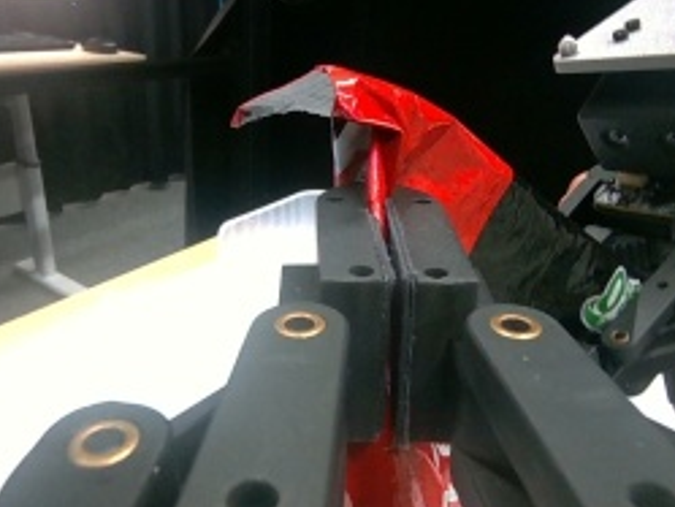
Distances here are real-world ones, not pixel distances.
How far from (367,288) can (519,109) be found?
3.610ft

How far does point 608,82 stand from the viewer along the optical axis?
8.20 inches

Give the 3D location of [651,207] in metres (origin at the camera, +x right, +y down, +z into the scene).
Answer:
(0.109, -0.016, 0.203)

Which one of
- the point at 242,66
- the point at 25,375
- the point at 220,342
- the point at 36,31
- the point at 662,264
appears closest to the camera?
the point at 662,264

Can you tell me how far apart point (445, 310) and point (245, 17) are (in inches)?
57.36

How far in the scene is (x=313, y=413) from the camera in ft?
0.200

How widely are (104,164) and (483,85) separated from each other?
5.843 feet

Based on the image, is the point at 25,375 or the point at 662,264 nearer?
the point at 662,264

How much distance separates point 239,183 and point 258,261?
112.2 cm

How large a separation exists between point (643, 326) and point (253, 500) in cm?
15.1

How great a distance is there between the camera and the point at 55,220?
2314mm

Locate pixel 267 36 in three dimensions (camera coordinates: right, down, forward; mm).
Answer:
(-171, -524, 1418)

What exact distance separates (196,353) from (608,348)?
0.343 meters

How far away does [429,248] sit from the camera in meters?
0.092

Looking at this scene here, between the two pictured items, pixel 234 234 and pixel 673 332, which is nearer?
pixel 673 332

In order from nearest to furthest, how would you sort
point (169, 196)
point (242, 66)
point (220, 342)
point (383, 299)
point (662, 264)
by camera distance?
point (383, 299), point (662, 264), point (220, 342), point (242, 66), point (169, 196)

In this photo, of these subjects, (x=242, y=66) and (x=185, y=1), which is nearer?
(x=242, y=66)

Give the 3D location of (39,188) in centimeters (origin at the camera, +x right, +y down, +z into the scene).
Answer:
(-88.1, -19.2, 173.0)

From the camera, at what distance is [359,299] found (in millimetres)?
83

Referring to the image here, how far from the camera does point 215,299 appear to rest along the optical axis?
20.98 inches

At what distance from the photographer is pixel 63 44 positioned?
4.824 ft

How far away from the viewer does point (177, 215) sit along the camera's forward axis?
244.7 centimetres

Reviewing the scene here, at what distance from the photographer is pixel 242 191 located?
1.573 meters
